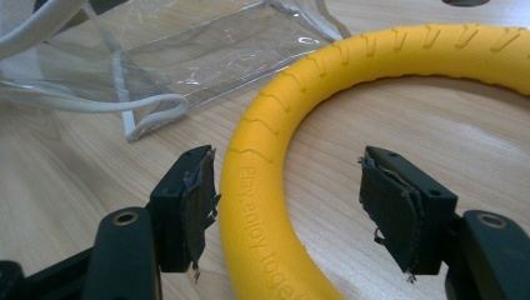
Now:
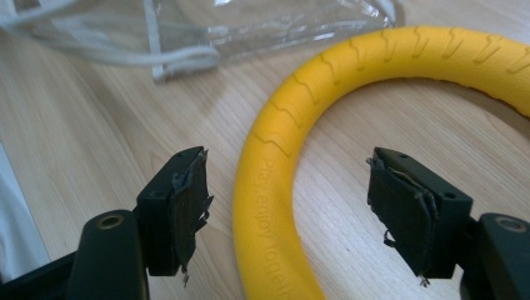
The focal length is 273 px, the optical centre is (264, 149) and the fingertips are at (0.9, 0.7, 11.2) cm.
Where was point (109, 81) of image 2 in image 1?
[82, 151]
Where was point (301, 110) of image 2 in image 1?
[274, 118]
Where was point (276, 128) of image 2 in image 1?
[251, 137]
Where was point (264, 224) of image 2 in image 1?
[256, 232]
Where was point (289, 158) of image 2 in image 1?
[271, 163]
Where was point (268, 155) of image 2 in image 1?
[247, 163]
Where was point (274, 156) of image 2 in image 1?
[254, 163]
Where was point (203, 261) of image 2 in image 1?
out of view
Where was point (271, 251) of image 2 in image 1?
[271, 261]
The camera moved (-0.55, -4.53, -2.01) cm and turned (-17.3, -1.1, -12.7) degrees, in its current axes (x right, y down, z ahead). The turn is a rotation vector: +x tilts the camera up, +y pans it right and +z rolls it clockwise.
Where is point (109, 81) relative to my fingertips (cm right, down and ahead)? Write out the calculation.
Same point in image 1: (82, 151)
Lens distortion: small
With the camera's turn undone = (82, 151) rotated by (17.3, 1.1, 12.7) degrees = (91, 24)
Shift in y = 24 − 81 = -57 px
Pixels from centre = 24 − 149 = -125 px
Depth = (focal length × move down − pixels from centre × move ahead) ÷ shift = (273 × (-4.53) − (-125) × (-2.01)) ÷ (-57) = (-1236.69 − 251.25) ÷ (-57) = -1487.94 ÷ (-57) = 26.1 cm
Right of the camera ≈ -15.0 cm
Down from the camera ≈ -6.6 cm
From the fingertips = (right, down, depth) − fingertips = (-15.0, -6.6, 26.1) − (0.9, 0.7, 11.2) = (-15.9, -7.3, 14.9) cm
Would closing now pinch that exact spot? no
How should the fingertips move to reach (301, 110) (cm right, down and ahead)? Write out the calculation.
Same point in image 1: (274, 118)
Lens distortion: small
With the camera's turn undone = (274, 118) rotated by (17.3, 1.1, 12.7) degrees = (297, 33)
Shift in y = 33 − 110 = -77 px
Pixels from centre = 33 − 149 = -116 px
Depth = (focal length × move down − pixels from centre × move ahead) ÷ shift = (273 × (-4.53) − (-116) × (-2.01)) ÷ (-77) = (-1236.69 − 233.16) ÷ (-77) = -1469.85 ÷ (-77) = 19.1 cm
Right of the camera = (x − centre x) × depth ÷ focal length = (301 − 264) × 19.1 ÷ 273 = 2.6 cm
Down from the camera = (y − centre y) × depth ÷ focal length = (110 − 149) × 19.1 ÷ 273 = -2.7 cm
From the fingertips = (right, down, depth) − fingertips = (2.6, -2.7, 19.1) − (0.9, 0.7, 11.2) = (1.7, -3.4, 7.9) cm
Would closing now pinch that exact spot? no
